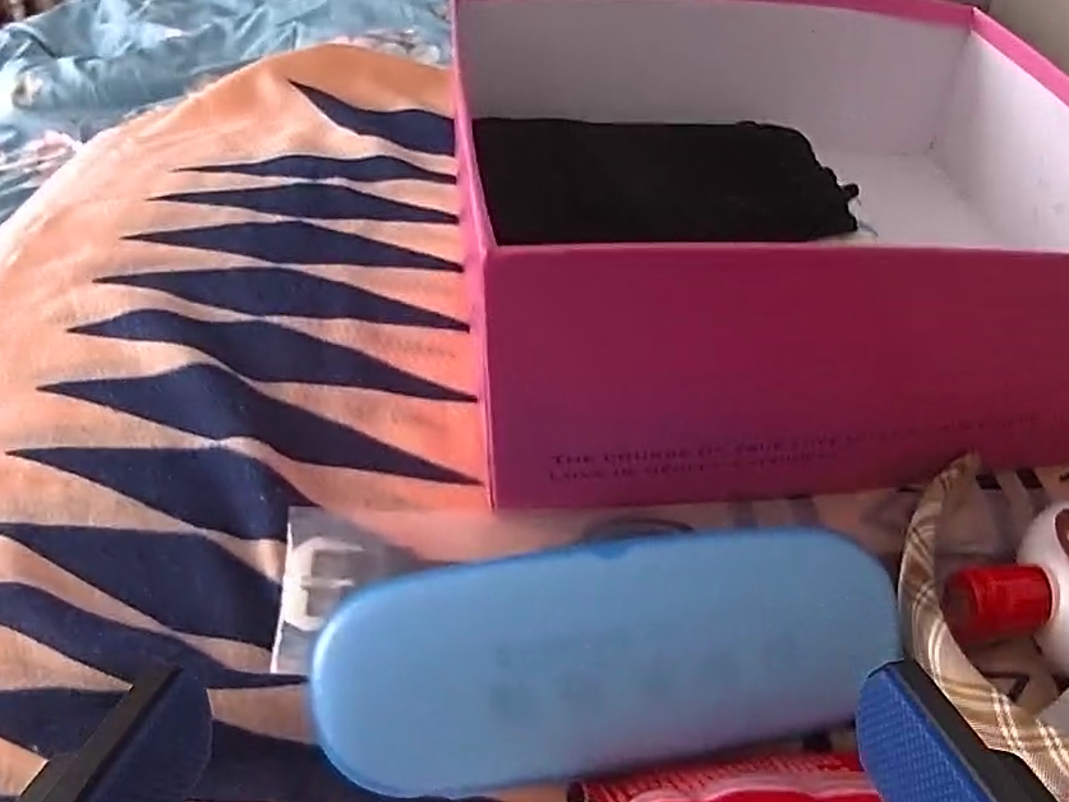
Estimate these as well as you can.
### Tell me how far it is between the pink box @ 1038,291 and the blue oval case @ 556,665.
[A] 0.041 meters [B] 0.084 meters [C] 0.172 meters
[C]

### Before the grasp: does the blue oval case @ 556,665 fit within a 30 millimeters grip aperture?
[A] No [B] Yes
[A]

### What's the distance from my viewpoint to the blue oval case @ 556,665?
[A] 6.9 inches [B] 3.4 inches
[A]

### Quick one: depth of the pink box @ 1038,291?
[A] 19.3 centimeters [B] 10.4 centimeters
[A]

